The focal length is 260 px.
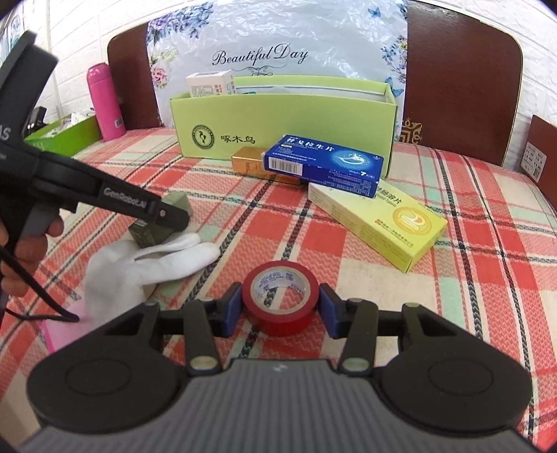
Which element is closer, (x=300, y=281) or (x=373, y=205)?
(x=300, y=281)

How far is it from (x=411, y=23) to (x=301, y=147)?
0.922ft

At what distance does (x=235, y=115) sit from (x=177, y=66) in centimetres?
26.7

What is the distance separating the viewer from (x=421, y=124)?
1.155 feet

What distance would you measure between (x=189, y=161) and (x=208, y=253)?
0.632ft

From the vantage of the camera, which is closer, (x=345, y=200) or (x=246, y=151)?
(x=345, y=200)

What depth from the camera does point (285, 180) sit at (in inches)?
10.91

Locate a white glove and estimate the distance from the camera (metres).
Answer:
(156,265), 0.170 metres

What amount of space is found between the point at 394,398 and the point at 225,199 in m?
0.24

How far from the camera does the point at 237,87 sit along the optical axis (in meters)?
0.41

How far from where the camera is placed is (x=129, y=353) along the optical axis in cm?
5.3

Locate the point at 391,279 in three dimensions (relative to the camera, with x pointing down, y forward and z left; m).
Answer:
(0.039, 0.177, -0.082)

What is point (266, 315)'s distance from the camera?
0.392ft

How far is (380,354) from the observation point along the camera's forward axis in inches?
5.13

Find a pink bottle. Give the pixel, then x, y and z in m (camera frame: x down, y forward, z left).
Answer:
(104, 101), at (-0.291, 0.445, 0.407)

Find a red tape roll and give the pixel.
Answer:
[280,303]

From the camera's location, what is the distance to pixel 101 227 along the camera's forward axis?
238 millimetres

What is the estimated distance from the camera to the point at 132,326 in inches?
2.94

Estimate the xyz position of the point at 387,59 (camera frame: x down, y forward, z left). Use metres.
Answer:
(-0.252, 0.306, -0.163)
